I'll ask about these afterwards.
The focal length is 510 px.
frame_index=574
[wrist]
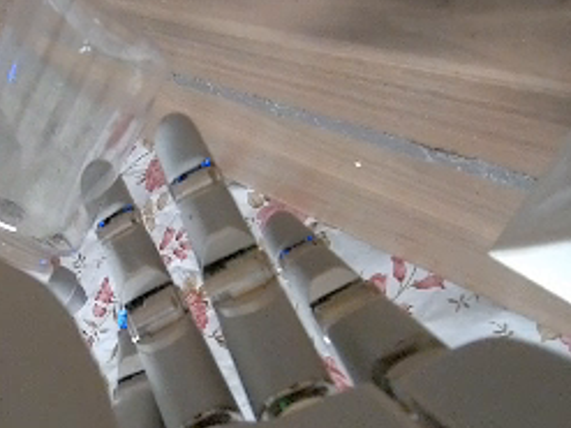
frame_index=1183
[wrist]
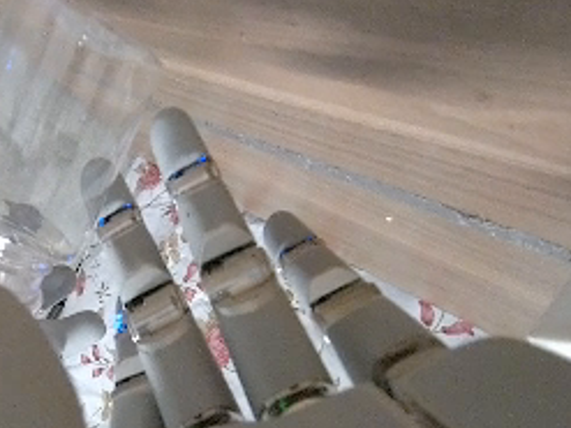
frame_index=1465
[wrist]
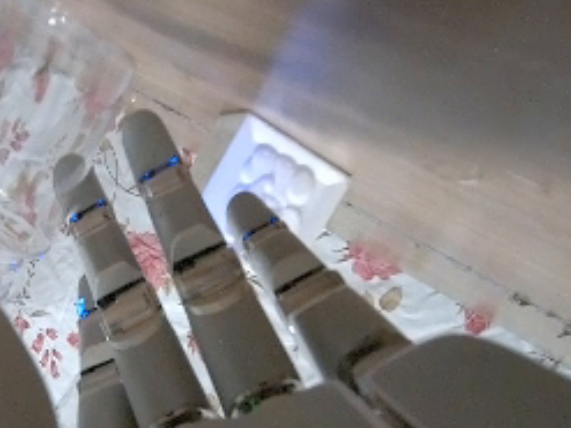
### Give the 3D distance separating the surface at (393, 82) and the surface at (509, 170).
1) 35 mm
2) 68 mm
1)

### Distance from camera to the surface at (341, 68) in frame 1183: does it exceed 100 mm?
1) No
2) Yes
2)

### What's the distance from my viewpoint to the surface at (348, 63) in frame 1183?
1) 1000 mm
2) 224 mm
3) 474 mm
2)

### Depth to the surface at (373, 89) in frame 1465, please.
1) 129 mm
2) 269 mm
1)

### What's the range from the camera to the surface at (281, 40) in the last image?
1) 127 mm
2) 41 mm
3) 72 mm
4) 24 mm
1)

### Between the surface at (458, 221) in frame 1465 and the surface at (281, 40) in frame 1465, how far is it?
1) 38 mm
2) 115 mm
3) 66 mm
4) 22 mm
2)

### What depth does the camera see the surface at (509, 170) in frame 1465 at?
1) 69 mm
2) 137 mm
2)

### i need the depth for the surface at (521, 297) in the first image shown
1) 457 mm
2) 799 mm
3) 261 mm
1)

